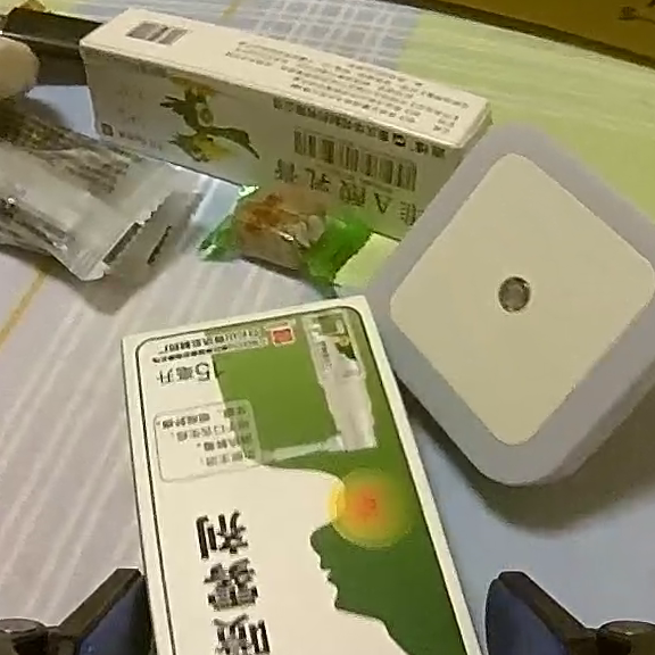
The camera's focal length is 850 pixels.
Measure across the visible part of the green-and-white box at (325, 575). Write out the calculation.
Real span: about 5.2 cm
Endpoints: (152, 607), (448, 553)
Span in the image = sqrt((448 - 152)^2 + (607 - 553)^2) = 301 px
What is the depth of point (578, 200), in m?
0.170
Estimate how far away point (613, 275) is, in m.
0.163
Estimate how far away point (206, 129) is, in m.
0.245
